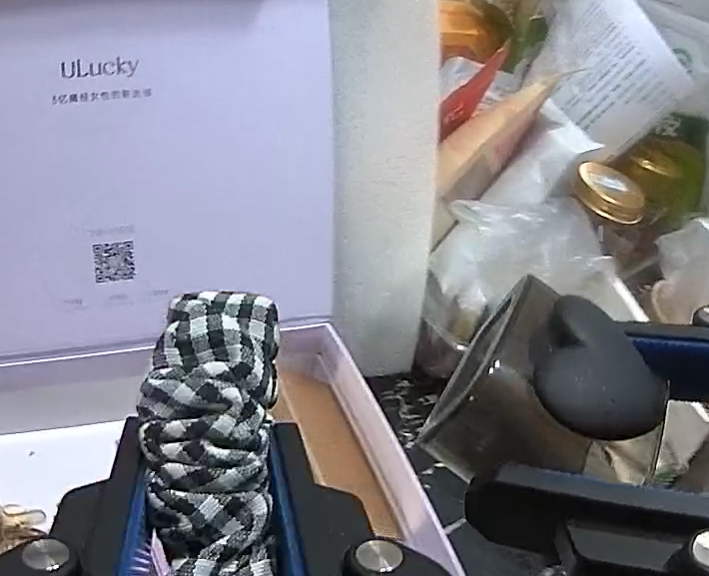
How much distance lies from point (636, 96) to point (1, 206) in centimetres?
42.0

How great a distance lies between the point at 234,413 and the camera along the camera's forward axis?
102 mm

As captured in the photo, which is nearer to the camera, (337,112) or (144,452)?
(144,452)

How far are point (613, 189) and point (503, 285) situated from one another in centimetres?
15.8

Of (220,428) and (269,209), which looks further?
(269,209)

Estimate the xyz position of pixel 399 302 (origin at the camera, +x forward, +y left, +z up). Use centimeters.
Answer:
(35.4, -2.6, -0.9)

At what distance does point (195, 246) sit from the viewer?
0.285m

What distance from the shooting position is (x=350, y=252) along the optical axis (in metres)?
0.329

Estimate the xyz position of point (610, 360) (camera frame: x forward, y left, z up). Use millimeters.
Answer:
(116, -53, -14)

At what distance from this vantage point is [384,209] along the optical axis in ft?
1.069

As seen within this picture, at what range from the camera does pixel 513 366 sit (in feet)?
0.368

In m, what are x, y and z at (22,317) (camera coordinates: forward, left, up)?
(0.256, 0.154, -0.015)

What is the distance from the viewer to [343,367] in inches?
12.51

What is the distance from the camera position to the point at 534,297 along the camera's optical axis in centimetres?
12.8

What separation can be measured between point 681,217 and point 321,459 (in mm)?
390

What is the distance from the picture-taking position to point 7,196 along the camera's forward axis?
23.8 centimetres

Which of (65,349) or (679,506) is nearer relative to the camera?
(679,506)

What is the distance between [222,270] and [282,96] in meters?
0.090

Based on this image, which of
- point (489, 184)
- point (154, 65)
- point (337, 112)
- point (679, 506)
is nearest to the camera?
point (679, 506)

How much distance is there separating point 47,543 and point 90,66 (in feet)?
0.742

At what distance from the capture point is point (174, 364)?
10.8 centimetres

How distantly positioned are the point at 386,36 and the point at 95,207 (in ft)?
0.547

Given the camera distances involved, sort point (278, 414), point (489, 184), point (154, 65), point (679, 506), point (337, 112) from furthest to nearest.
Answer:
point (489, 184) → point (337, 112) → point (278, 414) → point (154, 65) → point (679, 506)
